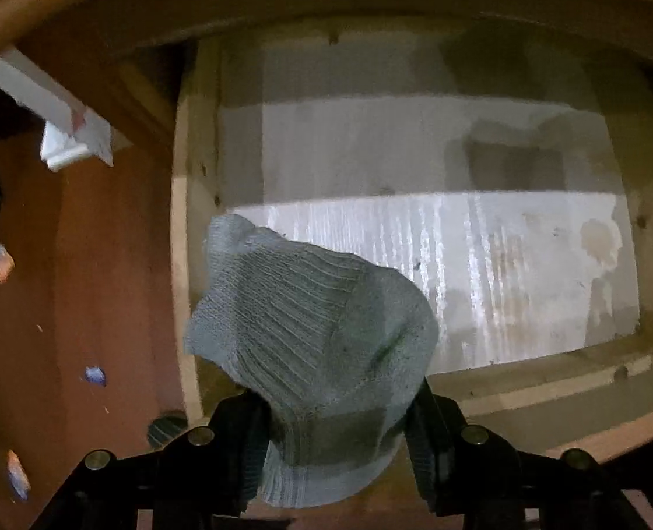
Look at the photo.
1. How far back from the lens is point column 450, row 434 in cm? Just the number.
7.8
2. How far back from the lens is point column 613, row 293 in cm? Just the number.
23.1
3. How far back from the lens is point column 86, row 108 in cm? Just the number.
20.3
